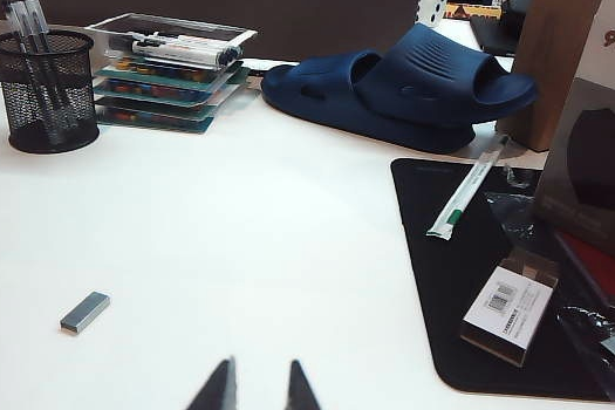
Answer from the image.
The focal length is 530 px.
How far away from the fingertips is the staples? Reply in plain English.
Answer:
My estimate: 26.7 cm.
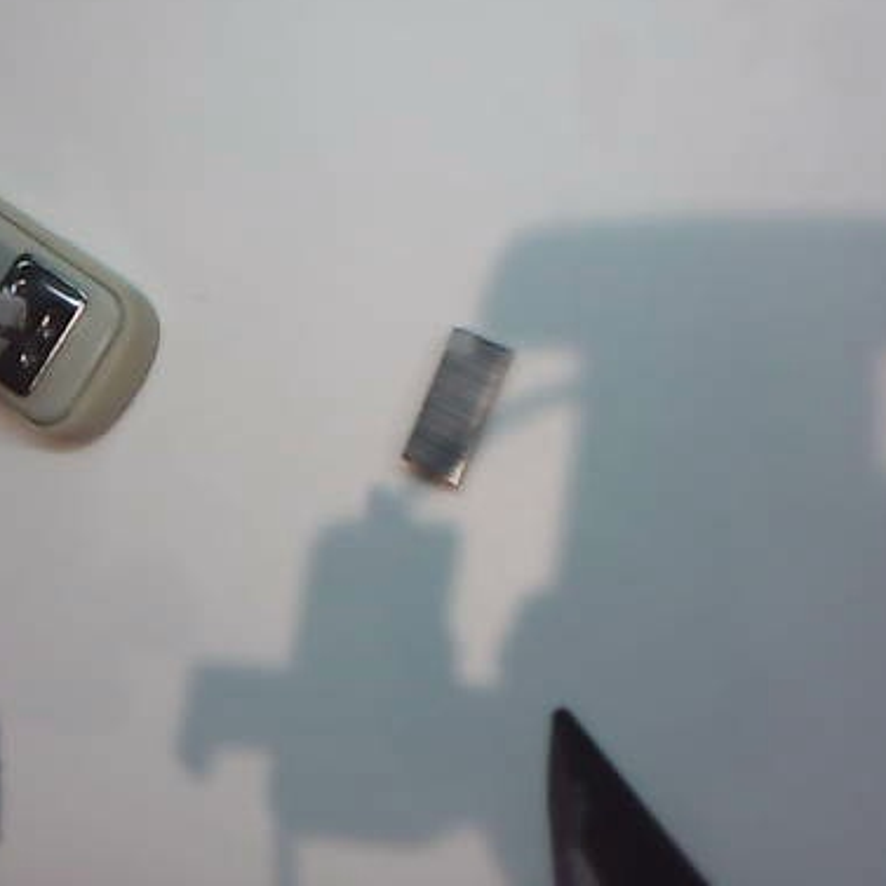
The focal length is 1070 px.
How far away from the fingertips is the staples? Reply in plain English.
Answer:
My estimate: 12.5 cm.
